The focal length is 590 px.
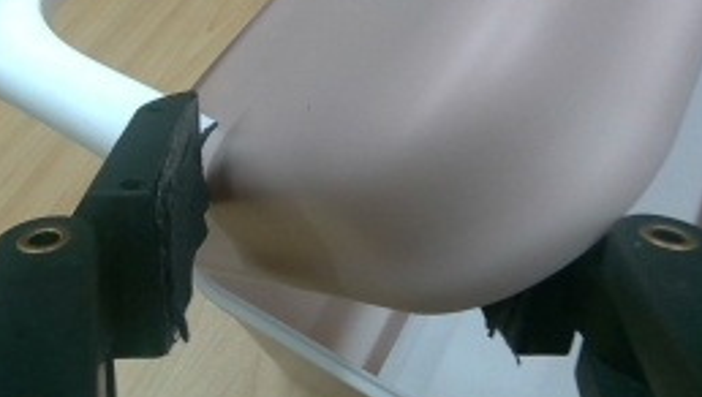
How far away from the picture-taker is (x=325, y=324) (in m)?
0.201

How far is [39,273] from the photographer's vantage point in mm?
65

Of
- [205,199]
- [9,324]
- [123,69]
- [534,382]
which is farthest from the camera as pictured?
[123,69]

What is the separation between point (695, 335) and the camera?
0.211 feet

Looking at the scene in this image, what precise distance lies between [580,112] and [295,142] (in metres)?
0.040

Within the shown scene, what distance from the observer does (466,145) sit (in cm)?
7.7

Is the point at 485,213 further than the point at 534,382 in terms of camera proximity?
No

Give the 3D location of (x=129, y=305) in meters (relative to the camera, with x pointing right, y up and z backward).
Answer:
(-0.030, -0.015, -0.079)

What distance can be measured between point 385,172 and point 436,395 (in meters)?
0.129

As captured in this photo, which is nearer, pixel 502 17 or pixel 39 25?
pixel 502 17

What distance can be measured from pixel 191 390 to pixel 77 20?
308 millimetres

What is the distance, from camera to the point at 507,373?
0.192 metres

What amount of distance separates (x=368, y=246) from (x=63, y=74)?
9.1 cm

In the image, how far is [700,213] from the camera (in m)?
0.211

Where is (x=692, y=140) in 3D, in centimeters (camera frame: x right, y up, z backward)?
(12.1, 2.2, -22.5)

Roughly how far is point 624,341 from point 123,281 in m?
0.065

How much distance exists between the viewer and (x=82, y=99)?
0.416 feet

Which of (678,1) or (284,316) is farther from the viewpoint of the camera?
(284,316)

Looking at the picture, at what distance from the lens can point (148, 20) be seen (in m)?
0.431

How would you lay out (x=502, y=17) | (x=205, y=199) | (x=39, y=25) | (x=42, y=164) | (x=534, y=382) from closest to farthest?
1. (x=502, y=17)
2. (x=205, y=199)
3. (x=39, y=25)
4. (x=534, y=382)
5. (x=42, y=164)

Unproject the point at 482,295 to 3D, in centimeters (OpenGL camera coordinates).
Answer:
(1.8, -1.3, -8.7)

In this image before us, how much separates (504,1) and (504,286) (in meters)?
0.039

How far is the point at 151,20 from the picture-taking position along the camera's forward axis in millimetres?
431
